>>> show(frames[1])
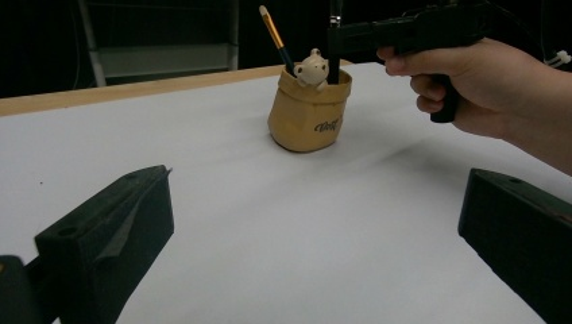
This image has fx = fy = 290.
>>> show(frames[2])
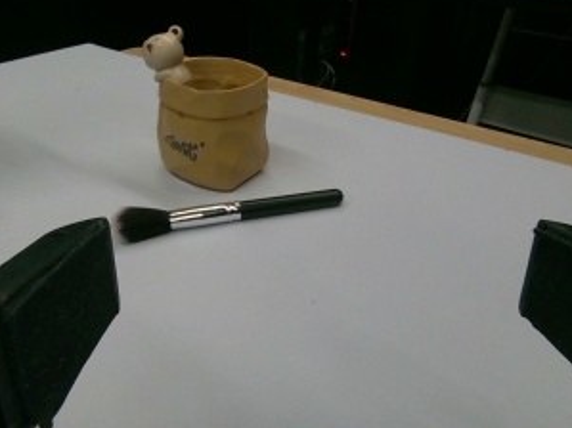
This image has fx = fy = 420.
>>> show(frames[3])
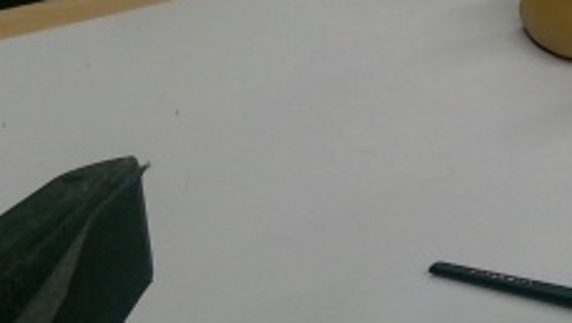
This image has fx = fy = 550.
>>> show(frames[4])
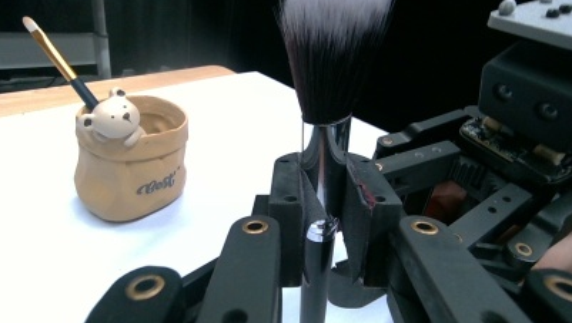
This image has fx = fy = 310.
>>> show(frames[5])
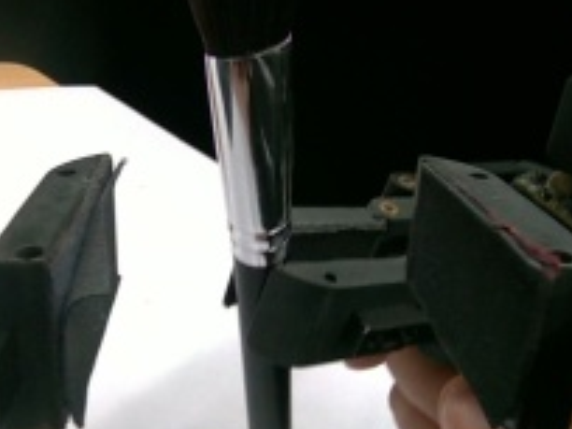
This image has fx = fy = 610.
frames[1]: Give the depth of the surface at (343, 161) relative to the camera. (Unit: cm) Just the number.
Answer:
32.2
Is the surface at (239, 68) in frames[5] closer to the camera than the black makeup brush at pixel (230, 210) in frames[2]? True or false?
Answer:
true
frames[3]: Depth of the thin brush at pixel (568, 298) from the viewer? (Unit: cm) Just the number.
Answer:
18.6
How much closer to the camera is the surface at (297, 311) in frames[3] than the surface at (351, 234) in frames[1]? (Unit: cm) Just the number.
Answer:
3.7
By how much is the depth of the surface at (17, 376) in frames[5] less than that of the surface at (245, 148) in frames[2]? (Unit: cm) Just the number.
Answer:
22.3
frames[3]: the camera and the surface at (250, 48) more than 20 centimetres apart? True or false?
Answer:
true
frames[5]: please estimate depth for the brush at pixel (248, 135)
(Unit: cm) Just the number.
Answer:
10.7
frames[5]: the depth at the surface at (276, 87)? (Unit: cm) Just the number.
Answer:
10.3
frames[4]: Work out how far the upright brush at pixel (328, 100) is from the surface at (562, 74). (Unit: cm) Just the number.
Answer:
9.9
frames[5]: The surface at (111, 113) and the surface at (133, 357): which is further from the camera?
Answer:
surface at (111, 113)
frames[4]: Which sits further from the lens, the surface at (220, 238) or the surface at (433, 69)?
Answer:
surface at (433, 69)
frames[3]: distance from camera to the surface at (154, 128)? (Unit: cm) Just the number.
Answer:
29.1
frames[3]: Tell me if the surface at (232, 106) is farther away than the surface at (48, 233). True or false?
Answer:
true
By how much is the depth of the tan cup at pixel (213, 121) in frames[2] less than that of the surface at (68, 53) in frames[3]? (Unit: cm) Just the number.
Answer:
8.5
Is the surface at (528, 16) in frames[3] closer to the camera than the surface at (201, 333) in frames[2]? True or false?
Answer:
false
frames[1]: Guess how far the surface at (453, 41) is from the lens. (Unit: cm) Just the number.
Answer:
24.1
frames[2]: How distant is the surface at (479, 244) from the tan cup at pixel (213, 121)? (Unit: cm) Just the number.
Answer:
18.9
